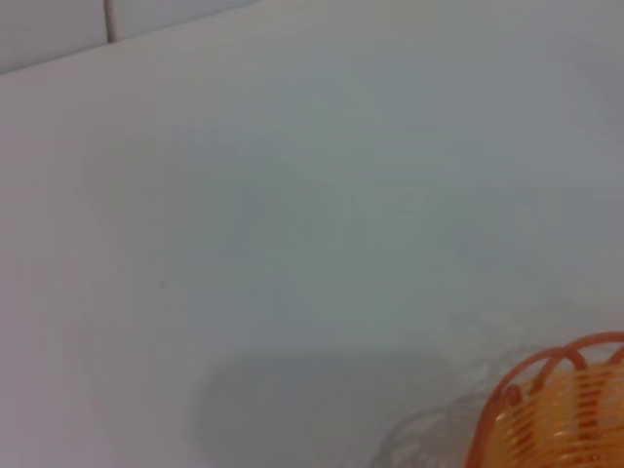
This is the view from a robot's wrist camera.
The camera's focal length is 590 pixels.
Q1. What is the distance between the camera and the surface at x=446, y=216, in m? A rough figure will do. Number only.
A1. 0.31

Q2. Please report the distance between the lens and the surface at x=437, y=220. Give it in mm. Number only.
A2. 305

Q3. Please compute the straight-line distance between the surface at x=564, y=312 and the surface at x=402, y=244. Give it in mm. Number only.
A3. 80

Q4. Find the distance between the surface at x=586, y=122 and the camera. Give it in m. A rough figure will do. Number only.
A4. 0.38

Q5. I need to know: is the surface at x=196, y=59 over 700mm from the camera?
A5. nope

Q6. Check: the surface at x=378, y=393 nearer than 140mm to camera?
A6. nope

